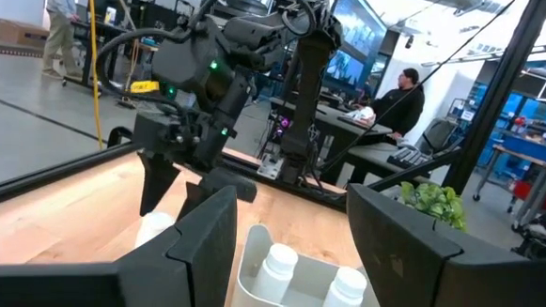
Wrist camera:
fingertip distance (the white cap at pixel column 281, row 259) (m): 0.281
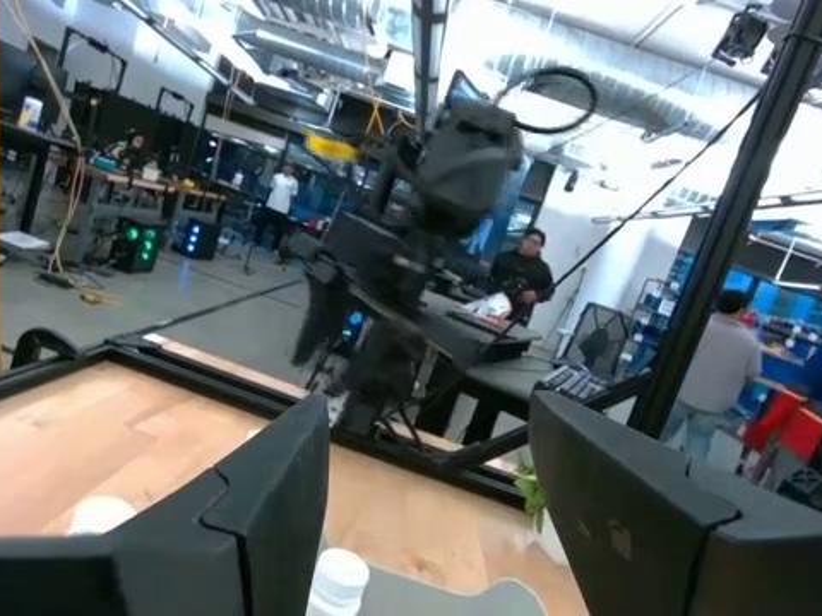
fingertip distance (the bottle at pixel column 341, row 575) (m): 0.299
